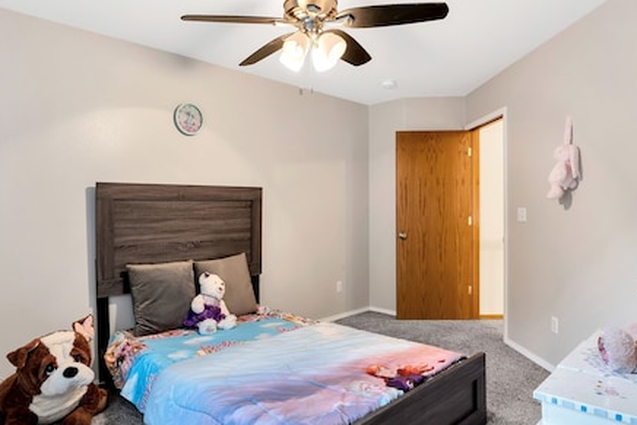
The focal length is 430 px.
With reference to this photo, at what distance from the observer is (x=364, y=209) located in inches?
197

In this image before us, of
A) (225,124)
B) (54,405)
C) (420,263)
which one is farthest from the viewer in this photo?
(420,263)

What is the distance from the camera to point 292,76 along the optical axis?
3.91 m

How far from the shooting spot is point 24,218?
95.7 inches

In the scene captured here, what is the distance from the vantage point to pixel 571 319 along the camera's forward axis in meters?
3.09

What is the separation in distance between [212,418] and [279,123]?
2.85m

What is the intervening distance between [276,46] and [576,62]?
200 centimetres

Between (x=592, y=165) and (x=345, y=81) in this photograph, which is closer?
(x=592, y=165)

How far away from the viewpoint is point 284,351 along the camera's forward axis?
2.38 metres

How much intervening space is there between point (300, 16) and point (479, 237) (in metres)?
3.56

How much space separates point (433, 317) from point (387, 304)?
49 cm

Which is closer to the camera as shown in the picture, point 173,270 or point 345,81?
point 173,270

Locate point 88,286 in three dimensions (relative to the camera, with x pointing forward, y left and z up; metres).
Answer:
(2.72, 1.56, -0.50)

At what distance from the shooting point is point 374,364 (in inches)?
88.2

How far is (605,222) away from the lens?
278cm

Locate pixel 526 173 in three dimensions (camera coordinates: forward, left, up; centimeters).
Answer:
(364, -164, 32)

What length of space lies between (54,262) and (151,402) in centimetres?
115

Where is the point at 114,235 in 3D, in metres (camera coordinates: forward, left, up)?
(2.80, 1.41, -0.16)

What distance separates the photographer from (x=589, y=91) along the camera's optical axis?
2872 mm

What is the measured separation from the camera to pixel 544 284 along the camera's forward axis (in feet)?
11.3

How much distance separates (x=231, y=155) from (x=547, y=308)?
108 inches

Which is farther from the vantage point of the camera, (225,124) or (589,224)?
(225,124)

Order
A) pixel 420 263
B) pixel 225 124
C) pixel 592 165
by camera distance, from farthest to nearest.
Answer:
pixel 420 263, pixel 225 124, pixel 592 165
